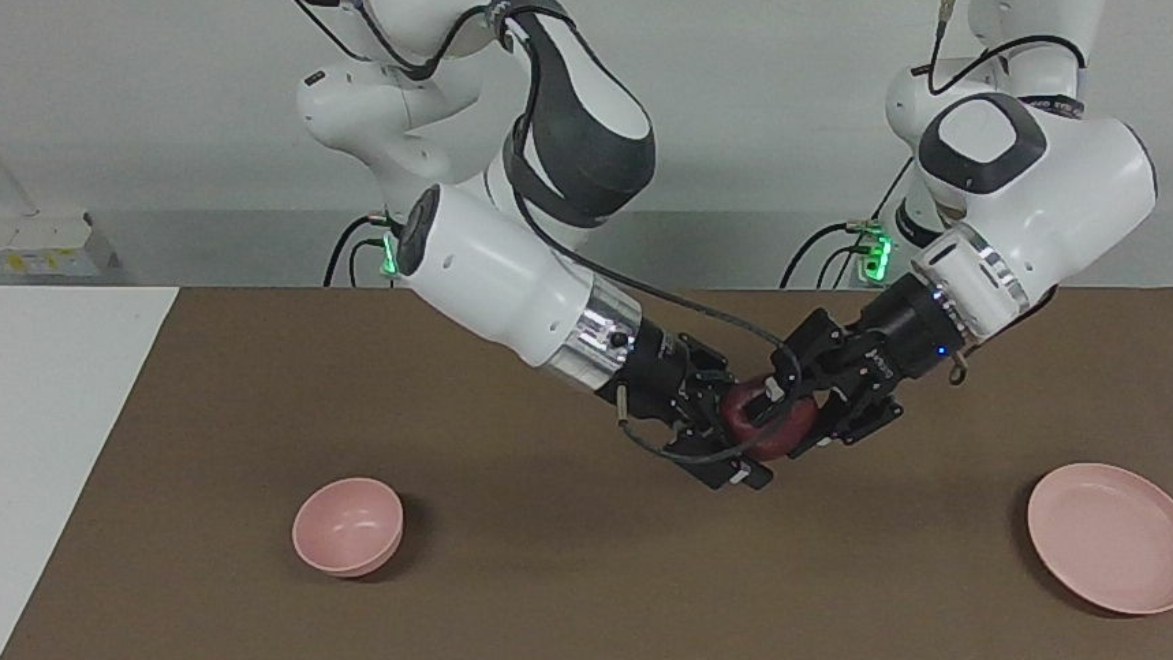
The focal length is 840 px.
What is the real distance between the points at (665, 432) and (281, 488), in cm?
47.8
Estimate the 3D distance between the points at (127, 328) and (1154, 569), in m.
1.374
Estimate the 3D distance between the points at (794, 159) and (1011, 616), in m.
1.204
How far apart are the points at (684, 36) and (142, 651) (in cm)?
135.6
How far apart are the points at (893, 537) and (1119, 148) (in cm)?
52.0
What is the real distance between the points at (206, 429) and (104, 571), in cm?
21.2
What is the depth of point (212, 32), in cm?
156.8
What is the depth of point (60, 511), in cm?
100.2
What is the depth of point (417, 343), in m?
1.172
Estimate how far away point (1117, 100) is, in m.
1.718
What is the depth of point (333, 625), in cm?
92.2
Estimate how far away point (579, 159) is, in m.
0.588
